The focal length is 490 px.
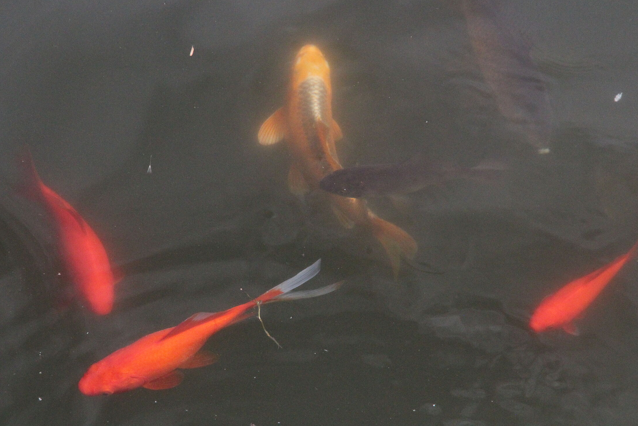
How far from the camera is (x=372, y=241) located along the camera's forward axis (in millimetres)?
3148

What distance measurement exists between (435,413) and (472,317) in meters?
0.64

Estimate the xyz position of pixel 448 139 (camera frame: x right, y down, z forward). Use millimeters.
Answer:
(877, -502, 3316)

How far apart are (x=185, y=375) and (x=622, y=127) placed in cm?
327

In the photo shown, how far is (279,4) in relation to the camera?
11.7 ft

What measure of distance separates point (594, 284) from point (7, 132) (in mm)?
3902

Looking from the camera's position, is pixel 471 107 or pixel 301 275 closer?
pixel 301 275

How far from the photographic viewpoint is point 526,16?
3.42 m

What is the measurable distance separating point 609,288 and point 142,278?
2.95 metres

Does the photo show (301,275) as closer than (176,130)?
Yes

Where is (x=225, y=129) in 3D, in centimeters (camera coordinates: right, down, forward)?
(-65, -58, 341)

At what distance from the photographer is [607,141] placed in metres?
3.21

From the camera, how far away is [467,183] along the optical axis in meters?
3.22

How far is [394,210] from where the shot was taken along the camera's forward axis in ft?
10.5

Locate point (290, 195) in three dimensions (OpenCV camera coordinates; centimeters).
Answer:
(-19, -11, 325)

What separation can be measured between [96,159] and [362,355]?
2215 mm

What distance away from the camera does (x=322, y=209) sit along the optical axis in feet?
10.5

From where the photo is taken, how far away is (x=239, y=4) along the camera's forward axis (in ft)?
11.8

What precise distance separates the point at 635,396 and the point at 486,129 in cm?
188

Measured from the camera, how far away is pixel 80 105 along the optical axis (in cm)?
342
